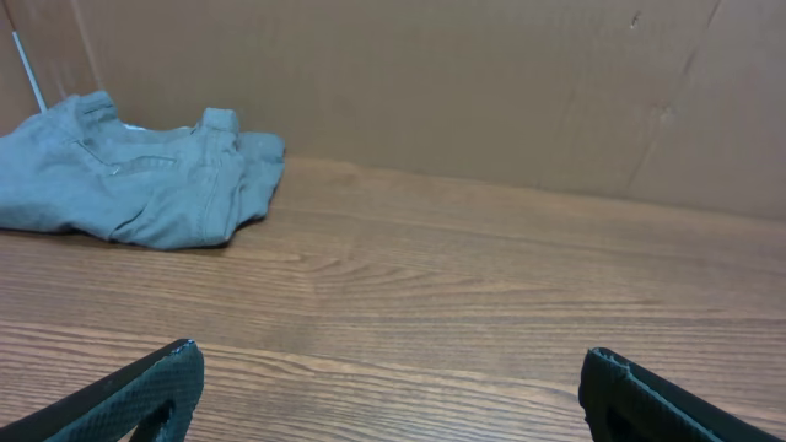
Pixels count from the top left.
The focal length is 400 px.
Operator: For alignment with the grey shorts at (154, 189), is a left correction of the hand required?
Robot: yes
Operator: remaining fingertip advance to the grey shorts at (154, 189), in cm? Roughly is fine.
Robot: 31
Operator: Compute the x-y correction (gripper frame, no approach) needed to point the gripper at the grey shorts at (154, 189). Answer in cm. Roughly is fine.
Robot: left: 25; down: 8
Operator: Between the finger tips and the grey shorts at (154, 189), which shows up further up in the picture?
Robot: the grey shorts at (154, 189)
